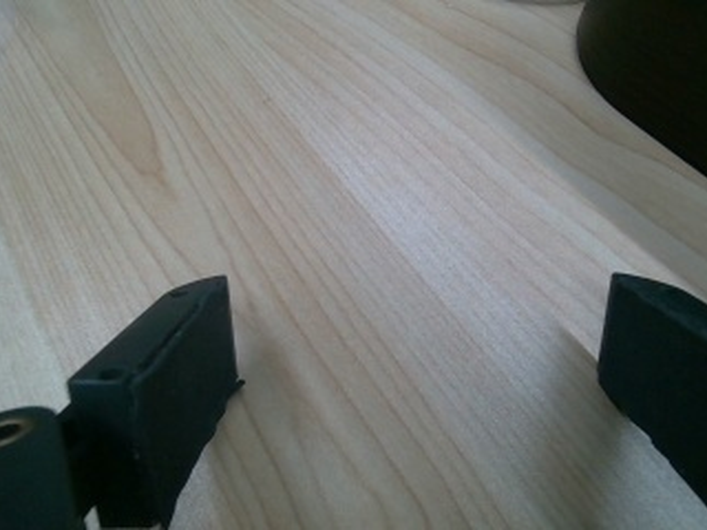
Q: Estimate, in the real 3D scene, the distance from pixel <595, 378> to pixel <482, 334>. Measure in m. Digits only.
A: 0.025
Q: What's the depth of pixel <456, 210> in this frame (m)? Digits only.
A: 0.121
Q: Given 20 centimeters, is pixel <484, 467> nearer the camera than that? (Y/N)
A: Y
